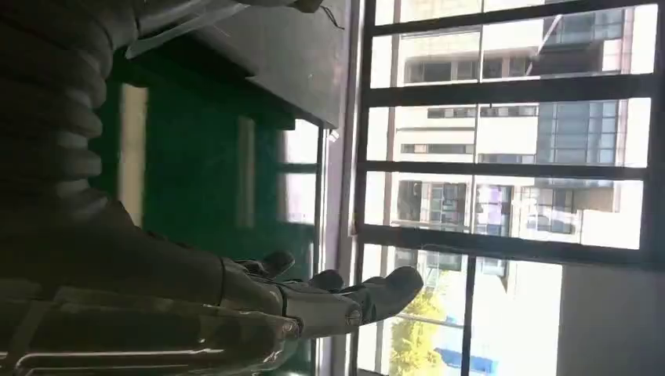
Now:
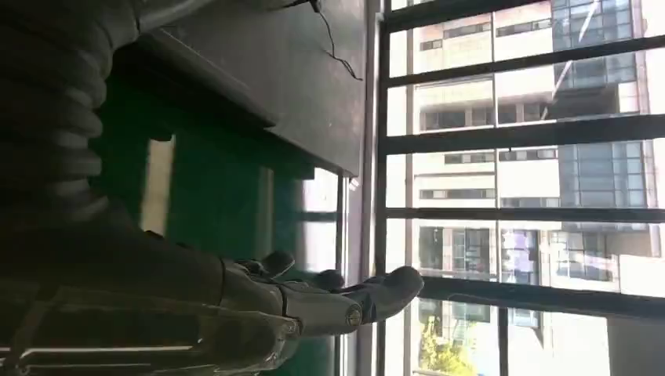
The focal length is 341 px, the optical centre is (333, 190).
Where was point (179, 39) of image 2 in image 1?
out of view
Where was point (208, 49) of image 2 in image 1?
out of view
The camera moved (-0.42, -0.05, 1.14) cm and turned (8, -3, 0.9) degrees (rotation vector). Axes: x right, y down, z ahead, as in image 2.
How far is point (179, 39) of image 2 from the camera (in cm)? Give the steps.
In image 1: out of view, so can't triangulate
Depth by eye ≈ 28.1 cm
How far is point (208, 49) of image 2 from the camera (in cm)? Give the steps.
In image 1: out of view, so can't triangulate
Depth by eye ≈ 31.3 cm
